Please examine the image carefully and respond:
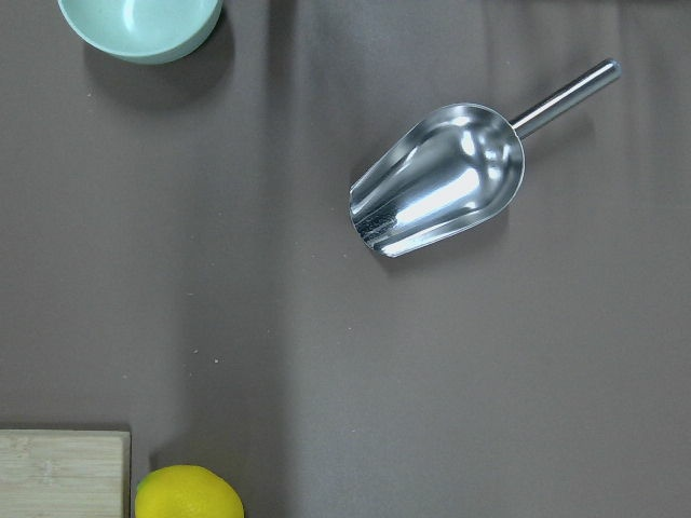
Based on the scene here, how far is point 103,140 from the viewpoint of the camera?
444mm

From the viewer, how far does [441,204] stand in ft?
1.37

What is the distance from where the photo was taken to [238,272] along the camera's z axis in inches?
17.14

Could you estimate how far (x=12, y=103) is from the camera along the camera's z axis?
0.45 m

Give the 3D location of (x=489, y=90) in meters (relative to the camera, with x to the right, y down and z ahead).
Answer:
(0.127, -0.149, 0.445)

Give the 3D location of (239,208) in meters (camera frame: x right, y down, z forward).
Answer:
(-0.095, -0.043, 0.439)

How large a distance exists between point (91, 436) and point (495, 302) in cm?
35.9

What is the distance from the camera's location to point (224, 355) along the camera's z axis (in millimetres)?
431

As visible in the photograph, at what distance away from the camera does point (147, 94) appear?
447 mm

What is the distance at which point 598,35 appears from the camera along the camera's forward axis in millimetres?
447

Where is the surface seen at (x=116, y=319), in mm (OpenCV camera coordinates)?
(-200, 54, 433)

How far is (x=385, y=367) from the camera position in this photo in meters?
0.43

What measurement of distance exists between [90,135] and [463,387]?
39.6 cm

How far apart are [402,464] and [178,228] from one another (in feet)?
0.92

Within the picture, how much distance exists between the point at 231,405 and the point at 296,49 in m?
0.32

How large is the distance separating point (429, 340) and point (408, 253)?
7.8cm

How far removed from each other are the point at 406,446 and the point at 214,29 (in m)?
0.41

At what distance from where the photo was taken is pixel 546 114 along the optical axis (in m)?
0.41
